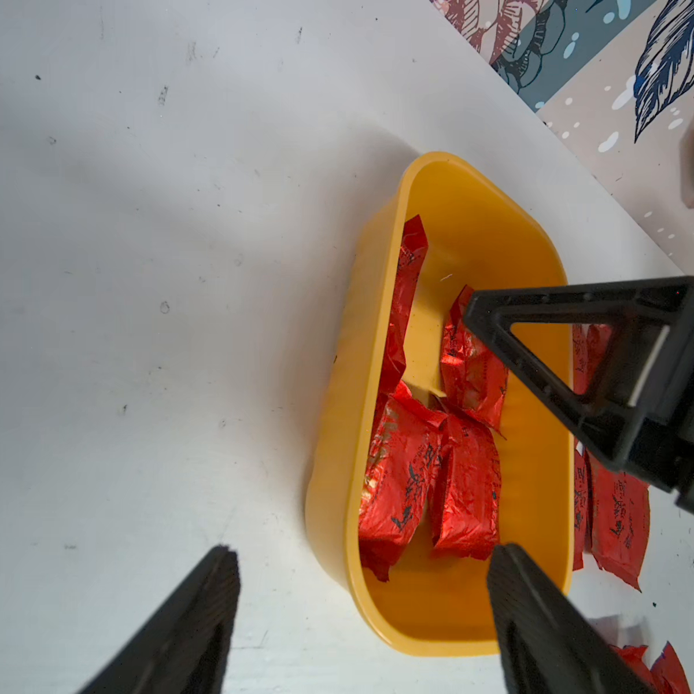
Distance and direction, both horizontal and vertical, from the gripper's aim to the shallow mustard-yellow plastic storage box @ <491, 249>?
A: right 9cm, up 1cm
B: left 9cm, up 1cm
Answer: A
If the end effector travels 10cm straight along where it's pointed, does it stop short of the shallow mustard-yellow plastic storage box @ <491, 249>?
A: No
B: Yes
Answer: B
